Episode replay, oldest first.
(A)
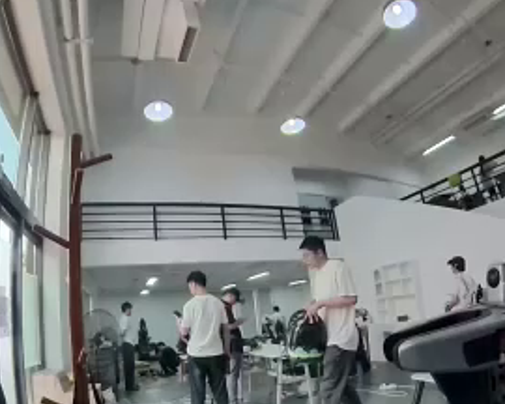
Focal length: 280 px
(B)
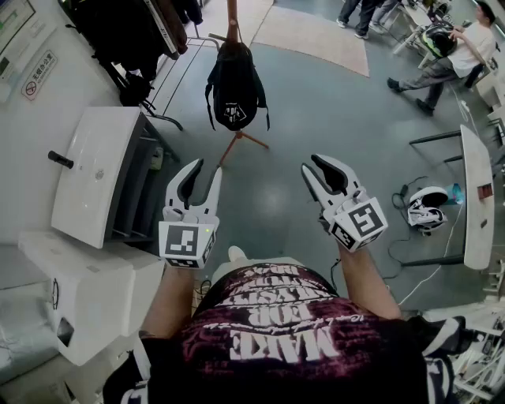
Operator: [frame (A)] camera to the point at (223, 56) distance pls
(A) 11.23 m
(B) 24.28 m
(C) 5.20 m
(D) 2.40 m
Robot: C
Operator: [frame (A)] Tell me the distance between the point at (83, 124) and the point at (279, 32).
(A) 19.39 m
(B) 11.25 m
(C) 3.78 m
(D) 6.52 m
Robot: C
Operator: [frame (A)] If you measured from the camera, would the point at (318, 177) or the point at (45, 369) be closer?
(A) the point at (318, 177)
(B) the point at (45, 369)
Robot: B
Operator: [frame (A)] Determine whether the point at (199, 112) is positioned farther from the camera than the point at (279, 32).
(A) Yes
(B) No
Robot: A
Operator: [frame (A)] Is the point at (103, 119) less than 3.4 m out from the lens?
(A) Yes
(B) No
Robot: B
